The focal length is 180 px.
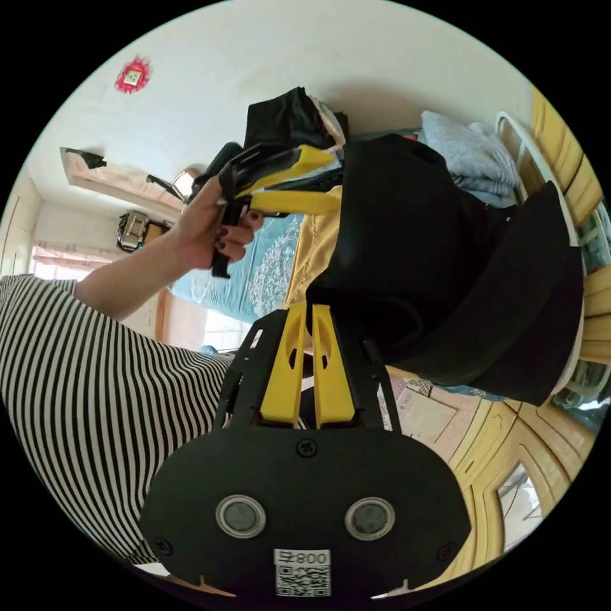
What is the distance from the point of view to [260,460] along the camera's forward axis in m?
0.040
